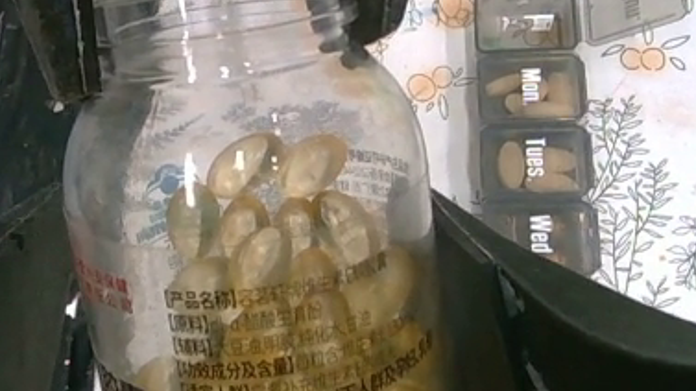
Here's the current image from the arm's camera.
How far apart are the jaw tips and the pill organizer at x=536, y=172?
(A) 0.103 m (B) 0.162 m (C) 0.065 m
(B) 0.162 m
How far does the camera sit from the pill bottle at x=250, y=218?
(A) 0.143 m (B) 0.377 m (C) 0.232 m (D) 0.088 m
(D) 0.088 m
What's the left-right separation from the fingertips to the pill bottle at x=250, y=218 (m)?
Right 0.002 m
